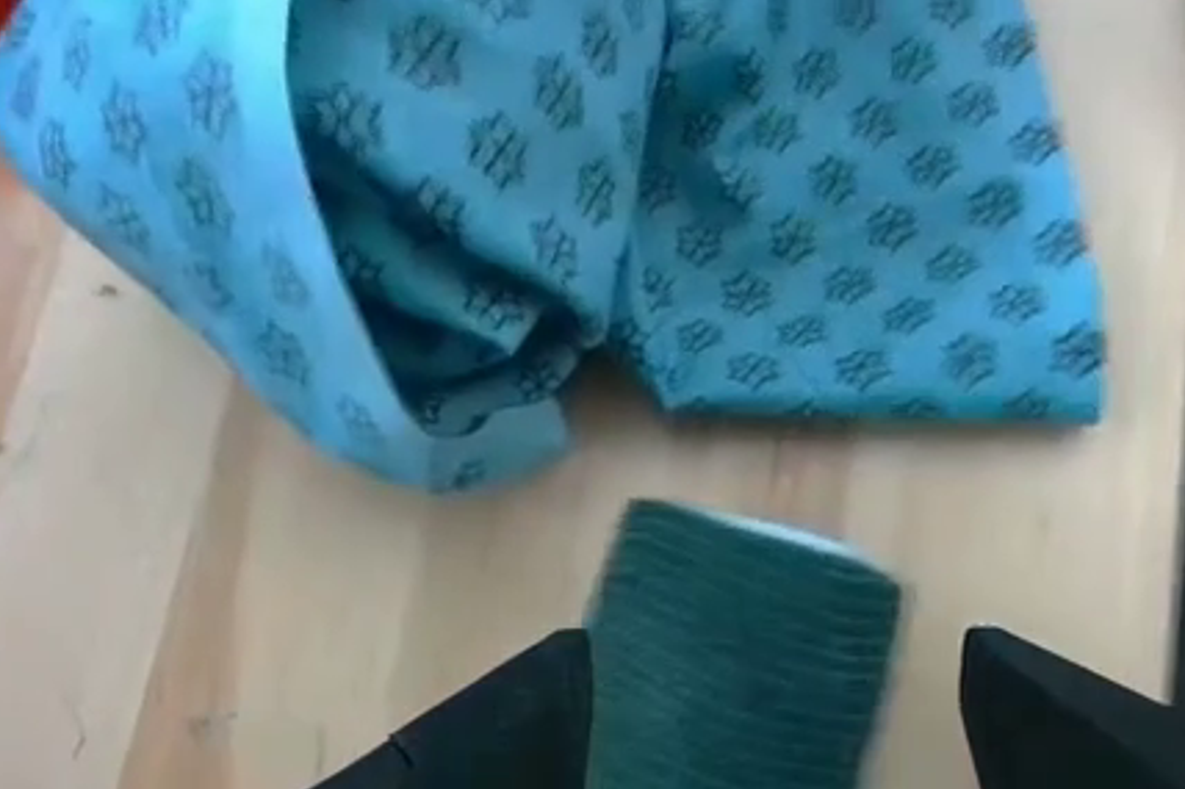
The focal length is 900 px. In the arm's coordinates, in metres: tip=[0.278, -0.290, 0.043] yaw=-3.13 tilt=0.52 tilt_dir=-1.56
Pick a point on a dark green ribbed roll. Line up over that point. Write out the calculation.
Dark green ribbed roll: pixel (735, 701)
Where the gripper would land: (762, 660)
Offset right in the image ~ -0.005 m
Offset up in the image ~ -0.007 m
Image right, in the arm's axes = (cos(yaw), sin(yaw)) = (cos(-3.13), sin(-3.13)) = (-1.000, -0.012)
Image up, in the arm's axes = (-sin(yaw), cos(yaw)) = (0.012, -1.000)
Move = offset right * image right + offset up * image up = -0.005 * (-1.000, -0.012) + (-0.007) * (0.012, -1.000) = (0.005, 0.007) m
Target = tip + move = (0.278, -0.290) + (0.005, 0.007) = (0.283, -0.283) m
Distance to move = sqrt(0.005**2 + 0.007**2) = 0.009 m
Already lined up (within 0.02 m)? 0.009 < 0.02, so yes
